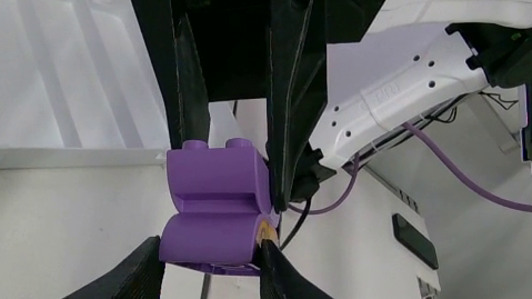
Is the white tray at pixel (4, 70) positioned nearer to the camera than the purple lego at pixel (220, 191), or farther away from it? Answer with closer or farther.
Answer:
Farther
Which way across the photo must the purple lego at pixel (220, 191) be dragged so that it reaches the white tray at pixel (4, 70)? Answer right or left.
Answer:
Left
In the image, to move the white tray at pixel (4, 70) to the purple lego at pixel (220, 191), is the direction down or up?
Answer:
Down
